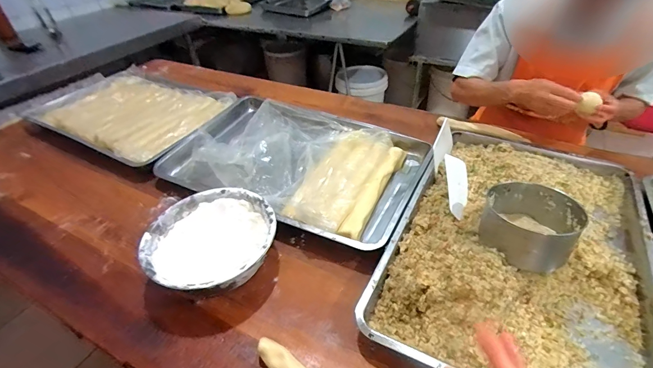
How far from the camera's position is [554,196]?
0.55m

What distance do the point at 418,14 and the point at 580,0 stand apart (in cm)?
107.2

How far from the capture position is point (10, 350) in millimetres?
1133

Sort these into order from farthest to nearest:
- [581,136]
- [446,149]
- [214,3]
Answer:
1. [214,3]
2. [581,136]
3. [446,149]

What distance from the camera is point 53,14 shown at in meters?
2.05

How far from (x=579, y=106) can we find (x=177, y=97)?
3.748 feet

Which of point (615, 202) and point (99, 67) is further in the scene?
point (99, 67)

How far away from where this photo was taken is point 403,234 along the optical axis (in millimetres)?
606

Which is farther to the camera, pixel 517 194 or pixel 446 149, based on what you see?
pixel 446 149

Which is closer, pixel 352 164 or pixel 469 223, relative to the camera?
pixel 469 223

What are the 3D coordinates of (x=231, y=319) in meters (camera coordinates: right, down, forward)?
(-0.157, 0.224, 0.559)

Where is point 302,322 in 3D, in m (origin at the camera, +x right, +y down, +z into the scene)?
(-0.039, 0.222, 0.542)

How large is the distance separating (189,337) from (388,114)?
805 mm

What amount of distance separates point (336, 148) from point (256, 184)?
0.706 feet

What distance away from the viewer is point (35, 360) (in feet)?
3.70

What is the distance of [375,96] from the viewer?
2.00m

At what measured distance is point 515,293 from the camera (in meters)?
0.50

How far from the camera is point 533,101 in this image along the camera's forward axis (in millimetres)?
726

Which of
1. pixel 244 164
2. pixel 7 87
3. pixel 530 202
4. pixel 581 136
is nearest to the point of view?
pixel 530 202

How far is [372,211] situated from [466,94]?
0.42m

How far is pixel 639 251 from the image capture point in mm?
561

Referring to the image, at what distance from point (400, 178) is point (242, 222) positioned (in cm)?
38.1

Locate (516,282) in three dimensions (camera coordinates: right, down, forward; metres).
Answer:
(0.287, 0.148, 0.506)
